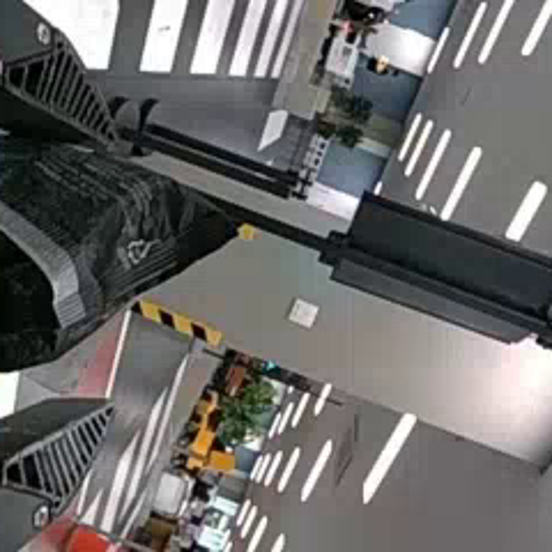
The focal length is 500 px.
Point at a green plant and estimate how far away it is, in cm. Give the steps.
Location: (247, 408)
Endpoints: (220, 409), (264, 415)
Span in the image = √((264 − 220)² + (415 − 409)²) = 44 px
True span ≈ 73.6 cm
Distance from the camera = focal length × true span / span in the image = 500 × 73.6 / 44 = 836.4 cm
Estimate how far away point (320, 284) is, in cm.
258.2
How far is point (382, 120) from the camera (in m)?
10.68
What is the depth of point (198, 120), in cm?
386.1
